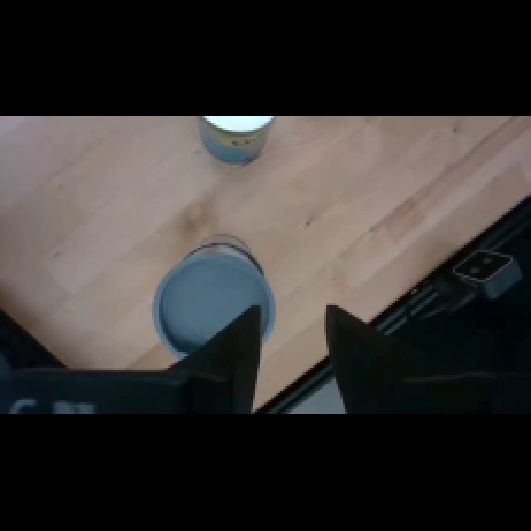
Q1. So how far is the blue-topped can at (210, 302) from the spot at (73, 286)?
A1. roughly 8.0 inches

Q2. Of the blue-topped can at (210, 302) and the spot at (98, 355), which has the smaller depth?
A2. the blue-topped can at (210, 302)

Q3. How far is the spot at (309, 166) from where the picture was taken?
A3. roughly 11.1 inches

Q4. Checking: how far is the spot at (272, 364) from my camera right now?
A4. roughly 12.7 inches

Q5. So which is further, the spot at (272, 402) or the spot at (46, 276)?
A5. the spot at (272, 402)

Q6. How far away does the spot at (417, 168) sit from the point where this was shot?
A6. roughly 11.8 inches

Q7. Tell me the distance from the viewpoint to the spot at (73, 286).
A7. roughly 10.7 inches

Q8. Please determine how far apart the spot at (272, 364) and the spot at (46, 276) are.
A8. roughly 10.1 inches

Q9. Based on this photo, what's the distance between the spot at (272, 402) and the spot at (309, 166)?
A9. roughly 11.1 inches

